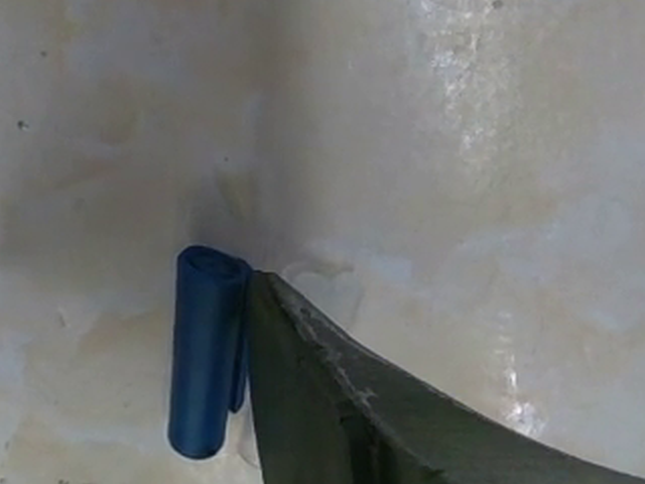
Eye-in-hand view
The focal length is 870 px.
sensor-to-point (250, 99) distance (m)	0.14
point (287, 466) z distance from camera (m)	0.12
distant one of point (83, 97), point (25, 458)	point (25, 458)
point (333, 216) depth value (m)	0.15
